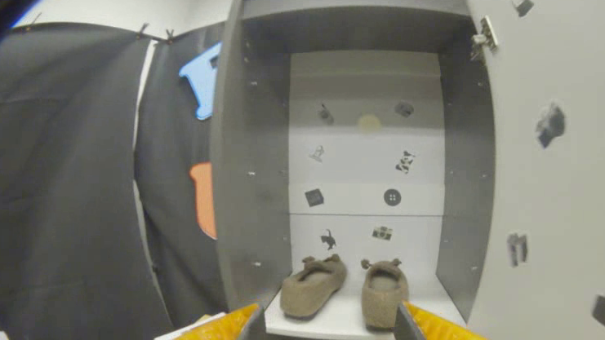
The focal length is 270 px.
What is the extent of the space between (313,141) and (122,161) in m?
0.84

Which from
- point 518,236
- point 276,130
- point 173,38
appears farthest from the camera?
point 173,38

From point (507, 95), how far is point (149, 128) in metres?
1.18

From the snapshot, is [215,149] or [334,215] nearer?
[215,149]

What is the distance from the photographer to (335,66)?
1.975 ft

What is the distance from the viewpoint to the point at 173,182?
38.18 inches

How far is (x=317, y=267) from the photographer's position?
46.7 centimetres

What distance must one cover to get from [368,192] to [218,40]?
3.097ft

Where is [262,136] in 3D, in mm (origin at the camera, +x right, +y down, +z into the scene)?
(-68, -66, 450)

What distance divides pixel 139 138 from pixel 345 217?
0.97 meters

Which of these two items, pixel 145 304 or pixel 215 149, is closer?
pixel 215 149

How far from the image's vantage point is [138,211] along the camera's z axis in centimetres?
100.0

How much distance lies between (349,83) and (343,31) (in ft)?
0.51

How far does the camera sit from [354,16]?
39.9cm

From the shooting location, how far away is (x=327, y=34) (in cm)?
49.6

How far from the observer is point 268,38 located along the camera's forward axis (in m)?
0.46

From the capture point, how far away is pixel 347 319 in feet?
1.21

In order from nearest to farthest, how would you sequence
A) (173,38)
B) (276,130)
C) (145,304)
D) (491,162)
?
1. (491,162)
2. (276,130)
3. (145,304)
4. (173,38)

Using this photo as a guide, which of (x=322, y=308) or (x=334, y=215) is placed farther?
(x=334, y=215)

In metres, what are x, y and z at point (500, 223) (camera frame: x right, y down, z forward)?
(0.235, 0.064, 0.249)

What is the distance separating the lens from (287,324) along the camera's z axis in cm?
35.5

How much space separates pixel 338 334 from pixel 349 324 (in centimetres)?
3.5

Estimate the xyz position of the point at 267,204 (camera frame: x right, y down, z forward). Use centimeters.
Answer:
(-6.2, 6.7, 46.2)
